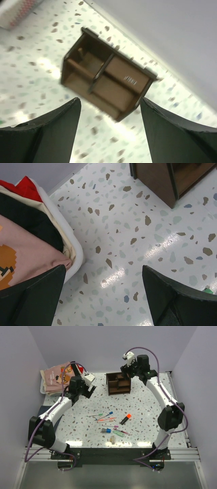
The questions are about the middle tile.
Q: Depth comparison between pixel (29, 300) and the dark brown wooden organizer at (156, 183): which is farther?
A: The more distant is the dark brown wooden organizer at (156, 183).
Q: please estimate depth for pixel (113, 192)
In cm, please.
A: Roughly 34.9 centimetres from the viewpoint.
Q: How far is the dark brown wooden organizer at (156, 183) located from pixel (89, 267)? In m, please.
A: It comes to 0.246 metres.
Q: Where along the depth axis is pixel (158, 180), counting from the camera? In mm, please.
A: Roughly 257 millimetres from the viewpoint.
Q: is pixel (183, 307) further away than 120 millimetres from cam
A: no
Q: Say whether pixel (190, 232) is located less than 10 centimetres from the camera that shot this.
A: no
